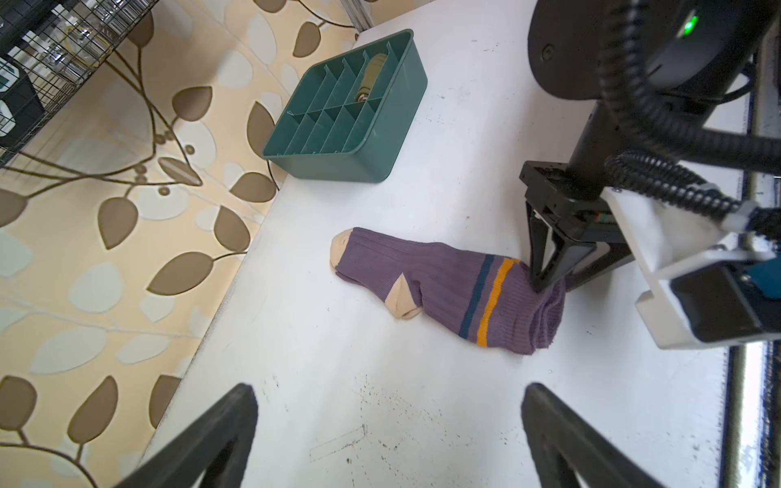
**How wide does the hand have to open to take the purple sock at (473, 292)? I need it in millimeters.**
Something like 82mm.

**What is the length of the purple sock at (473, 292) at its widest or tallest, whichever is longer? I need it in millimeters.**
302mm.

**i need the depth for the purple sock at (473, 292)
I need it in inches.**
About 11.4in.

